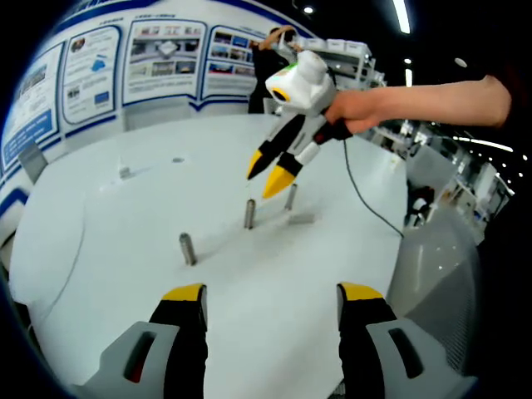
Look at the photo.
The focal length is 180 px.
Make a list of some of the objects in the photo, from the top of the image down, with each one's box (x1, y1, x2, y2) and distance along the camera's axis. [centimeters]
metal cylinder: [284, 184, 298, 210], 36.2 cm
metal cylinder: [244, 199, 256, 229], 28.6 cm
metal cylinder: [180, 233, 197, 266], 19.5 cm

